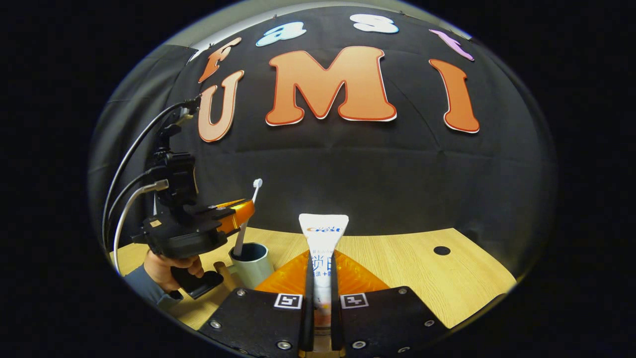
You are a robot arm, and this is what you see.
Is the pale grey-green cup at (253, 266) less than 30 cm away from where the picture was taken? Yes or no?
Yes.
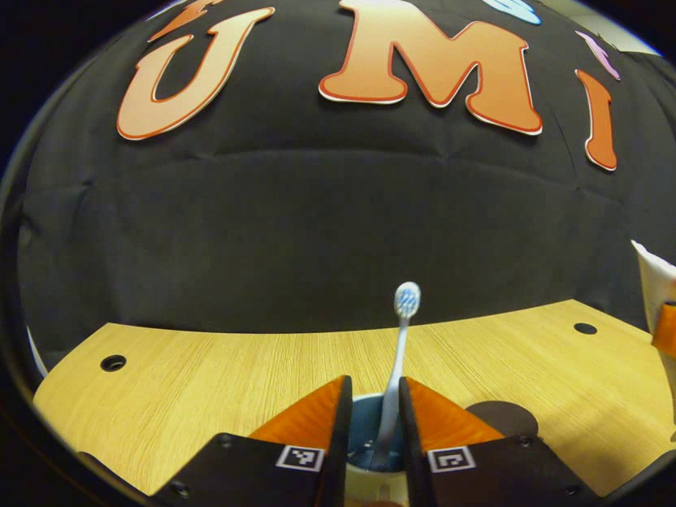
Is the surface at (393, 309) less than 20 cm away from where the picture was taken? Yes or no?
No.
